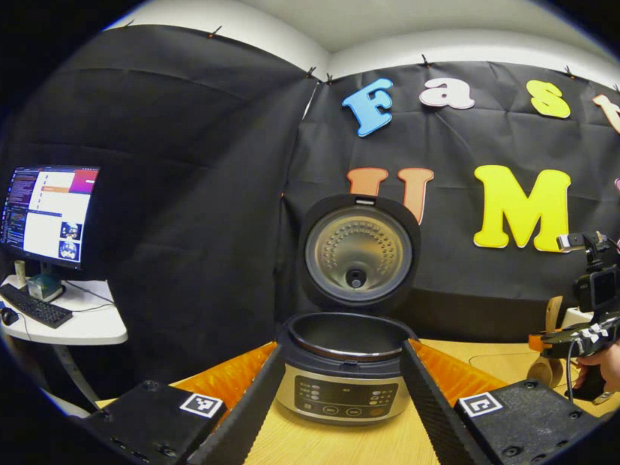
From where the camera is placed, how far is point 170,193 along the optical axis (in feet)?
2.336

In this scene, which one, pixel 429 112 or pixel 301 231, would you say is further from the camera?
pixel 429 112

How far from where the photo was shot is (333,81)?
3.517 ft

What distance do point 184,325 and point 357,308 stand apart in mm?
659

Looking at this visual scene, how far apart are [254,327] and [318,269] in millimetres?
612

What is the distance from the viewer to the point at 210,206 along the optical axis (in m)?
0.803

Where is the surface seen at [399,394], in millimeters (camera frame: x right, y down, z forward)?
(98, 220, 206)

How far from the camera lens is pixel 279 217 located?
96.8 cm

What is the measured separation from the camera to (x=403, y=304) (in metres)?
0.667

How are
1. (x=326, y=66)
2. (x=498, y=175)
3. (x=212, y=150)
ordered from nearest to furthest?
(x=498, y=175) < (x=212, y=150) < (x=326, y=66)

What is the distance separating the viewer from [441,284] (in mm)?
610

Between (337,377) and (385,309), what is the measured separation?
0.244 metres

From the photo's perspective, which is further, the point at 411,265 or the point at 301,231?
the point at 301,231

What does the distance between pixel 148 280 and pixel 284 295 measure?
0.534 meters

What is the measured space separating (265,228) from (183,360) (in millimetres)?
681

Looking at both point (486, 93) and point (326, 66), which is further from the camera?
point (326, 66)

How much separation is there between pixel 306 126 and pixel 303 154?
18.9 centimetres

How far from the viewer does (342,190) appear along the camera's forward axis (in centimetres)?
88.3

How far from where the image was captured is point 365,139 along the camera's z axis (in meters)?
0.891

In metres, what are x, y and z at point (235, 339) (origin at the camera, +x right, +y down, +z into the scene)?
(-0.312, 0.470, 0.827)

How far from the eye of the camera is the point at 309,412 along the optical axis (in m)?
0.217

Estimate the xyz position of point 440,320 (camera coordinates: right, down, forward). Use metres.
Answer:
(0.392, 0.308, 0.601)

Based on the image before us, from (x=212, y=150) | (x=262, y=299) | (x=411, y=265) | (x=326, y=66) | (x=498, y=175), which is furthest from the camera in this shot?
(x=326, y=66)
